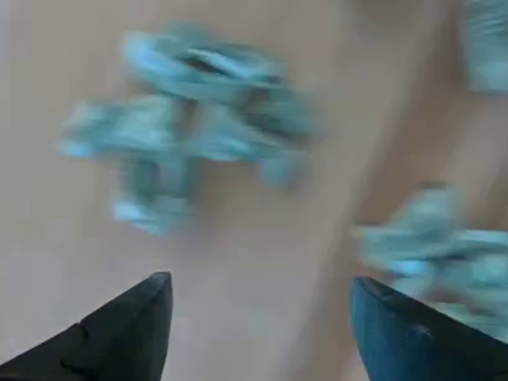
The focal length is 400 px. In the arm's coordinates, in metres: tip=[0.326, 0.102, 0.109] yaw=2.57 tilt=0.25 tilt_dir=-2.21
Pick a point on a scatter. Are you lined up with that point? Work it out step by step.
Scatter: pixel (156, 189)
Going straight down, the gripper lands at: (247, 242)
Offset right in the picture ≈ -0.046 m
Offset up in the picture ≈ 0.030 m
Picture right, in the arm's axes = (cos(yaw), sin(yaw)) = (cos(2.57), sin(2.57)) = (-0.841, 0.541)
Picture up, in the arm's axes = (-sin(yaw), cos(yaw)) = (-0.541, -0.841)
Move = offset right * picture right + offset up * picture up = -0.046 * (-0.841, 0.541) + 0.030 * (-0.541, -0.841) = (0.022, -0.050) m
Target = tip + move = (0.326, 0.102) + (0.022, -0.050) = (0.348, 0.052) m
Distance to move = sqrt(0.022^2 + (-0.050)^2) = 0.055 m
Lined up (within 0.02 m)? 0.055 >= 0.02, so no
